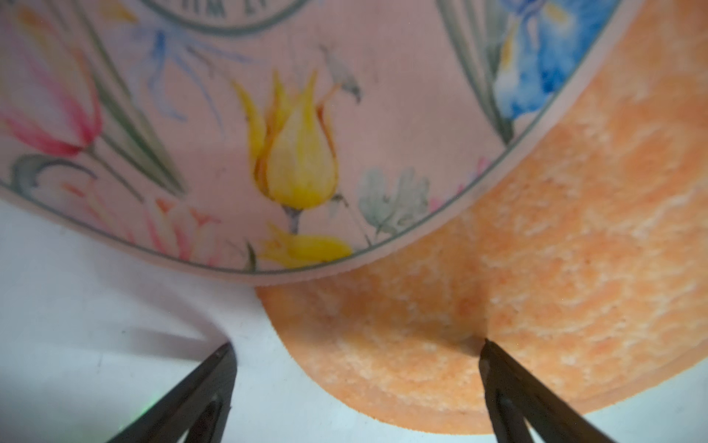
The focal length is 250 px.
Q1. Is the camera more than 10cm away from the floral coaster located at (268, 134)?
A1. No.

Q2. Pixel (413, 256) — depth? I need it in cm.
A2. 8.0

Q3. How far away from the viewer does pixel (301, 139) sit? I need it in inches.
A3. 2.4

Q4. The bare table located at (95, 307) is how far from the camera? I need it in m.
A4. 0.080

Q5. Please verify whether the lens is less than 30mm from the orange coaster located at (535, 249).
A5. No.

